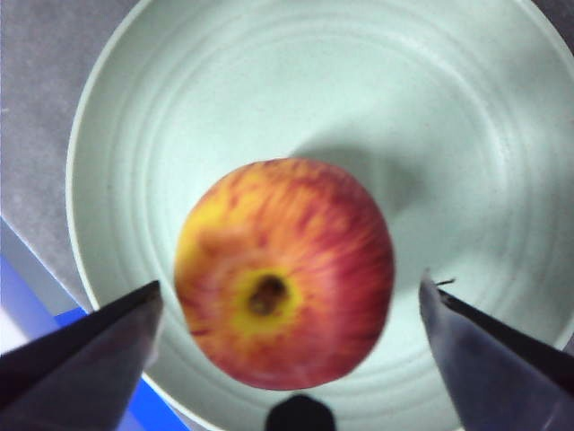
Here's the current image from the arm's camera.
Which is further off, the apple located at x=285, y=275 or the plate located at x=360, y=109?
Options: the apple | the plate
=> the plate
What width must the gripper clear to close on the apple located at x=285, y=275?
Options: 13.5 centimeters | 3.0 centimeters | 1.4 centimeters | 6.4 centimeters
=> 6.4 centimeters
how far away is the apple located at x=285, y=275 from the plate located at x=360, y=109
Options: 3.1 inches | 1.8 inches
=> 3.1 inches
